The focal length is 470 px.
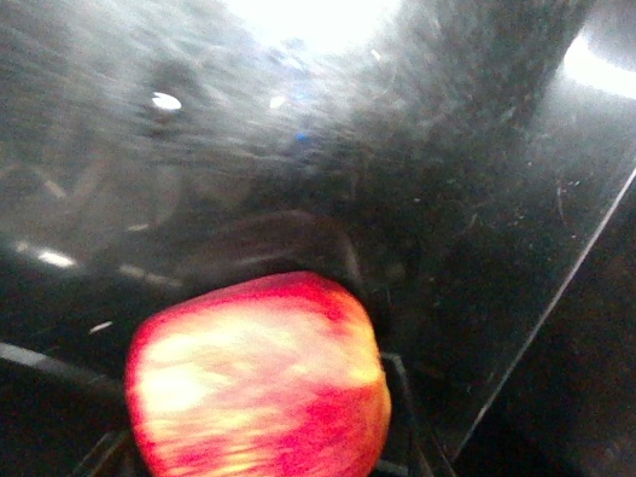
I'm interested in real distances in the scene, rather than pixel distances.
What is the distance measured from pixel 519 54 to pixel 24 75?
0.152 meters

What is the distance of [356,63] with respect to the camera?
5.69 inches

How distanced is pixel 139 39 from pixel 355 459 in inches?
5.44

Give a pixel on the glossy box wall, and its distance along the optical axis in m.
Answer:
[541,211], 0.159 m

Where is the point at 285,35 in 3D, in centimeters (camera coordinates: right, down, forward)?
(-1.0, -6.0, 14.2)

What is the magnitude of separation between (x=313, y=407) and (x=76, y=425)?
99 millimetres

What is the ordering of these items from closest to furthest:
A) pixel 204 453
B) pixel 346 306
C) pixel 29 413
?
pixel 204 453
pixel 346 306
pixel 29 413

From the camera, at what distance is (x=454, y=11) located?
14.2 centimetres

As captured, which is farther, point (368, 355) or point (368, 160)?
point (368, 160)

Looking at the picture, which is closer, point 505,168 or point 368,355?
point 368,355

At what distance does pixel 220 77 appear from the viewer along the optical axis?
0.478 feet

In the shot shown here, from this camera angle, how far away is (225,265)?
166mm

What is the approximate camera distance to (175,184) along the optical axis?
15.8 cm

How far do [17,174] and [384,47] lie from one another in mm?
127

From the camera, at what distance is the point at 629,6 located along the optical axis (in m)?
0.140

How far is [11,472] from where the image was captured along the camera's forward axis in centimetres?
14.0

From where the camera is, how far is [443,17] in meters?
0.142

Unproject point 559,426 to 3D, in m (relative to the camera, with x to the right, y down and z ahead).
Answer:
(0.087, 0.068, 0.166)
